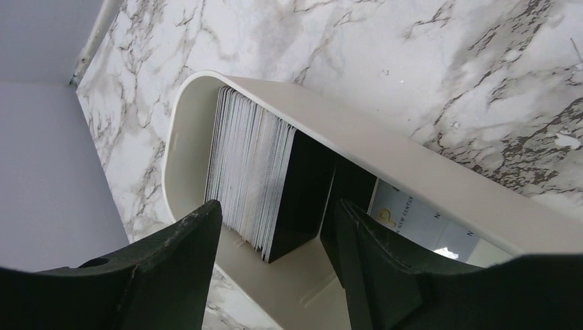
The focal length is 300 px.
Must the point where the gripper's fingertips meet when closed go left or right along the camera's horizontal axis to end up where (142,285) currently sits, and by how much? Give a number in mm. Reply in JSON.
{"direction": "left", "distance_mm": 28}

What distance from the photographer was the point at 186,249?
96 millimetres

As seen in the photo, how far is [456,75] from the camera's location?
0.156 metres

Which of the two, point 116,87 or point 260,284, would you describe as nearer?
point 260,284

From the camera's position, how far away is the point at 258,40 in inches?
8.97

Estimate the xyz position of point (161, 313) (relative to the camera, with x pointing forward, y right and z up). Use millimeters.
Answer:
(78, -35, -38)

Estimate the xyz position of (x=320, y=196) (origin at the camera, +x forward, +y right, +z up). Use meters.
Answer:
(0.193, 0.017, -0.018)

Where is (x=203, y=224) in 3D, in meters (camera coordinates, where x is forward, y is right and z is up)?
(0.114, -0.035, -0.022)

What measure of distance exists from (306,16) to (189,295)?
18.3cm

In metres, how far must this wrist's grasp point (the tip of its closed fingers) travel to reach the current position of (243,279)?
0.049

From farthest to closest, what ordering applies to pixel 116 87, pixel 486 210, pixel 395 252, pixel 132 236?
pixel 132 236
pixel 116 87
pixel 486 210
pixel 395 252

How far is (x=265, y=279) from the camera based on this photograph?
0.168 metres

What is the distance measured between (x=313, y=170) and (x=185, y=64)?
7.28 inches

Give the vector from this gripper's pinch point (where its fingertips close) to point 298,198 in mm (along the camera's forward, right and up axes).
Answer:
(26, 10, 1)

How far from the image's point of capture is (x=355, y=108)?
0.626 ft

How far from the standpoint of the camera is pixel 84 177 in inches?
17.48

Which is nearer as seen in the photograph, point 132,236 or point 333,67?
point 333,67

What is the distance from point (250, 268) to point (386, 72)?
0.458 feet

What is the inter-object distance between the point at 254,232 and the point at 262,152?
49mm

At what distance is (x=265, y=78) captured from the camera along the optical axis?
0.229 meters

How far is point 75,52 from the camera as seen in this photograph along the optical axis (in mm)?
423

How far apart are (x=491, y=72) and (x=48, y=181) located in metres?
0.519

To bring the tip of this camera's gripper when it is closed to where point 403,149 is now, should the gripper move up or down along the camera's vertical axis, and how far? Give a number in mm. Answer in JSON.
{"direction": "up", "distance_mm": 28}

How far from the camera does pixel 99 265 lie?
7.0 centimetres

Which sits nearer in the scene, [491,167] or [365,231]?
[365,231]

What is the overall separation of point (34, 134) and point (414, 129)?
50.6 cm

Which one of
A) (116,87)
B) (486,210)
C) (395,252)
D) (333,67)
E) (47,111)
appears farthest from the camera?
(47,111)
